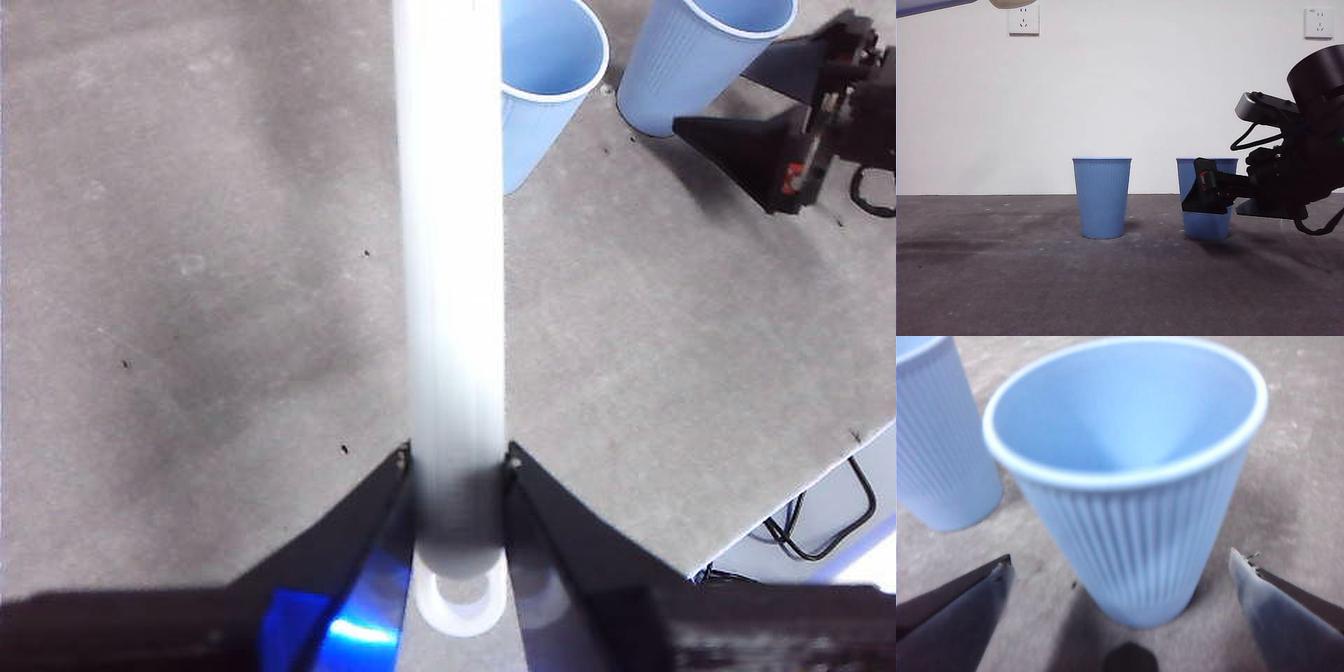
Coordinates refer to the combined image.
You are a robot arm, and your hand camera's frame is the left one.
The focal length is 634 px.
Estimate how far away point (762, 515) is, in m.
0.38
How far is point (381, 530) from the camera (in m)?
0.10
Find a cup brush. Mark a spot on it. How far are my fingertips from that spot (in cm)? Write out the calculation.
Where the fingertips would meet: pixel (458, 464), depth ≈ 13.3 cm
Cup brush: pixel (449, 250), depth ≈ 10.9 cm
Forward = object depth − fingertip depth = 10.9 − 13.3 = -2.4 cm
Right of the fingertips ≈ -0.1 cm
Down from the fingertips ≈ -4.2 cm
Total distance = √(forward² + right² + down²) = √((-2.4)² + (-0.1)² + (-4.2)²) = 4.8 cm
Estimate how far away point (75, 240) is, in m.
0.36
